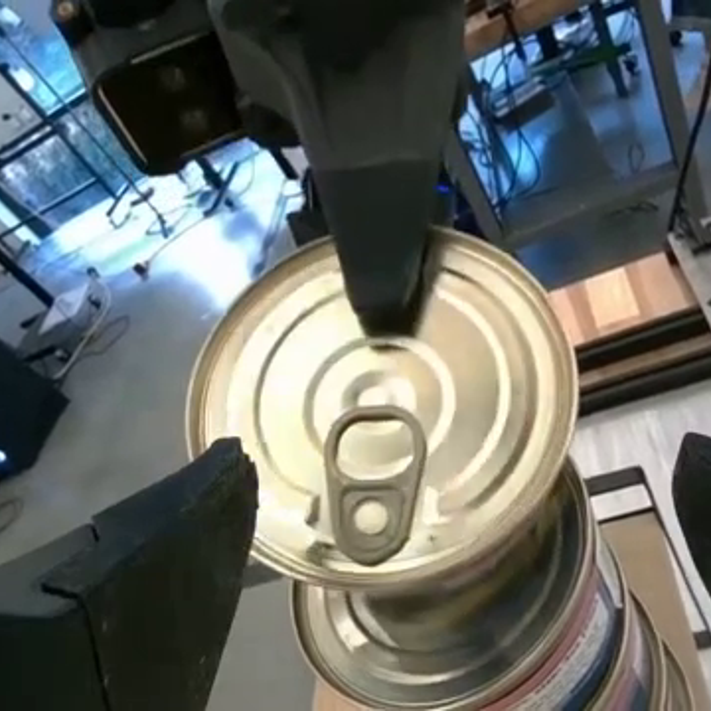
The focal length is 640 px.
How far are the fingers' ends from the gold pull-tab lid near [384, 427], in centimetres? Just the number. 3.2
